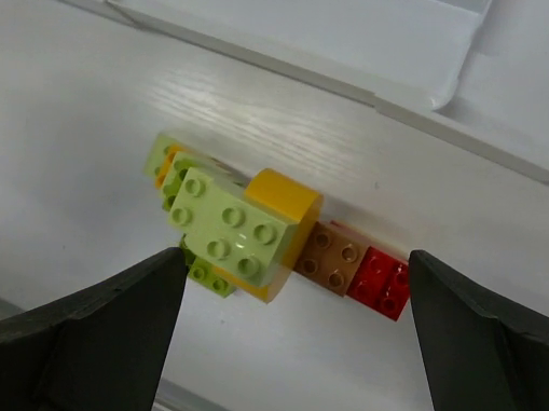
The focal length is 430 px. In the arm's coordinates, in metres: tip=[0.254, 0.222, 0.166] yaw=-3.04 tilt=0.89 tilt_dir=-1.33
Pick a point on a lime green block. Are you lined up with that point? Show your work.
Lime green block: pixel (241, 236)
Spot straight below the gripper: (329, 240)
Offset right in the image ~ -0.030 m
Offset up in the image ~ 0.006 m
Image right, in the arm's axes = (cos(yaw), sin(yaw)) = (cos(-3.04), sin(-3.04)) = (-0.995, -0.101)
Image up, in the arm's axes = (-sin(yaw), cos(yaw)) = (0.101, -0.995)
Move = offset right * image right + offset up * image up = -0.030 * (-0.995, -0.101) + 0.006 * (0.101, -0.995) = (0.030, -0.003) m
Goal = tip + move = (0.254, 0.222) + (0.030, -0.003) = (0.284, 0.219) m
Distance to move = sqrt(0.030**2 + (-0.003)**2) = 0.030 m
Lined up (within 0.02 m)? 0.030 >= 0.02, so no
